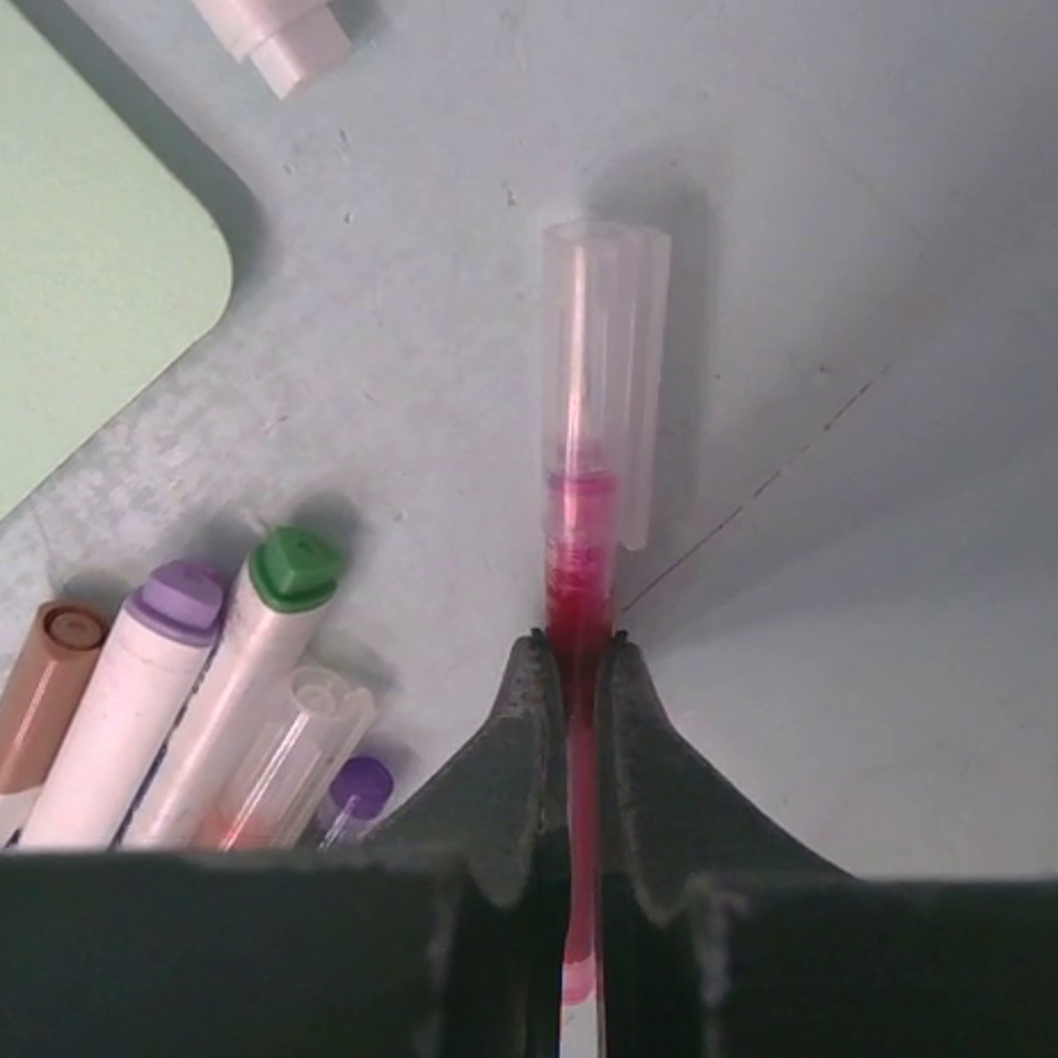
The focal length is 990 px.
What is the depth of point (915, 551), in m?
0.150
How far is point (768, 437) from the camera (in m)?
0.138
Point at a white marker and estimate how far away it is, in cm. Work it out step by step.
Location: (138, 688)
Opposite edges: (84, 692), (168, 730)
Apparent size = √((168 - 84)² + (730 - 692)²) = 92 px
Physical size ≈ 1.3 cm
Depth = focal length × physical size / apparent size = 990 × 1.3 / 92 = 14.0 cm
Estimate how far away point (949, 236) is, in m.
0.125
